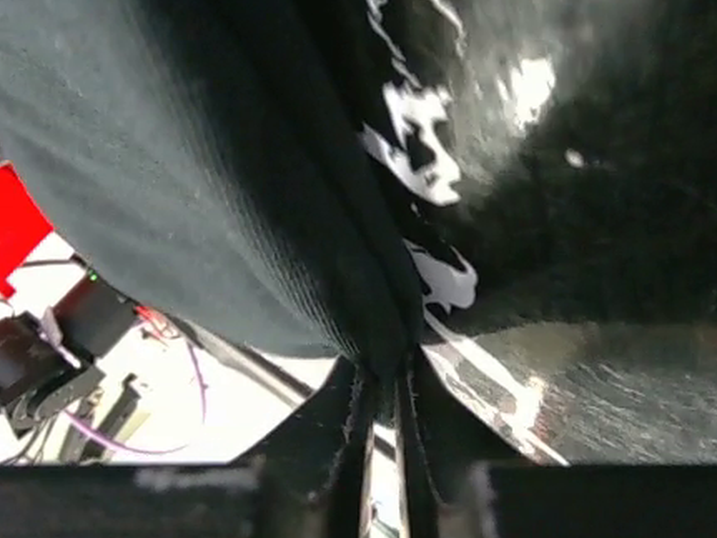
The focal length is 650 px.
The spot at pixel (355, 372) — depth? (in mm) 118 mm.
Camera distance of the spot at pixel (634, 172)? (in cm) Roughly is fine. 6 cm.
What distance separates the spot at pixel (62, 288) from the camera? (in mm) 610 mm.
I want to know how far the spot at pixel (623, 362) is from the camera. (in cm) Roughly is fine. 9 cm.
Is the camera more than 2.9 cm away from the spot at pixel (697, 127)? Yep.
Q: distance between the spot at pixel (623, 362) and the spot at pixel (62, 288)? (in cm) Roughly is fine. 60 cm.
